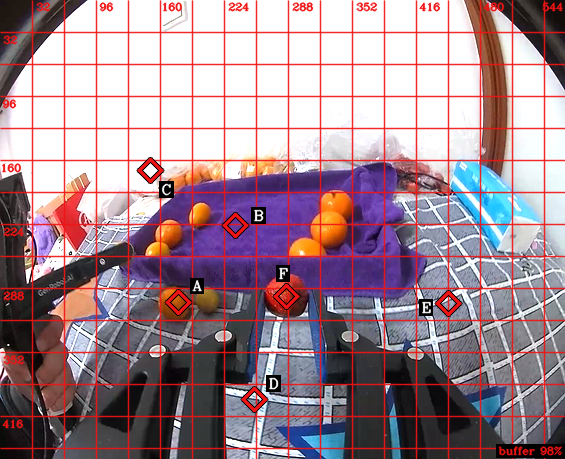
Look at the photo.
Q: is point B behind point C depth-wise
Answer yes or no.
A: no
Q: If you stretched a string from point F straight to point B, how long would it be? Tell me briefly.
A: Around 210 mm, point to point.
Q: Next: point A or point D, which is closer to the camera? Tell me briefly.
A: Point D is closest.
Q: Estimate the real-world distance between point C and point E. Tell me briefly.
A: Roughly 540 mm in a straight line.
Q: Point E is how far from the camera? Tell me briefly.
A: It's roughly 146 mm from the lens.
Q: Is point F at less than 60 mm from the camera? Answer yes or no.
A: no
